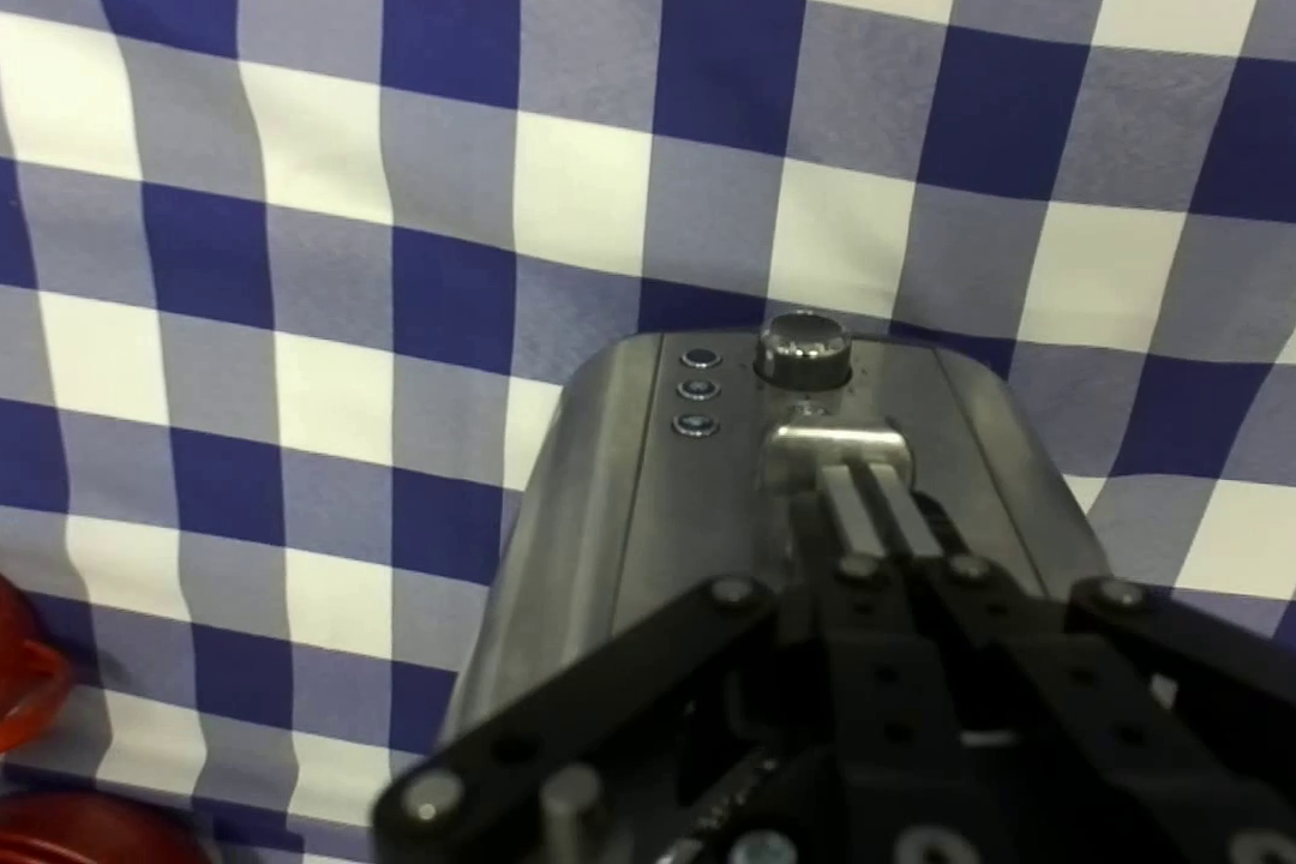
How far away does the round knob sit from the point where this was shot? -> About 22 centimetres
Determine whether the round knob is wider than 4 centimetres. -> Nope
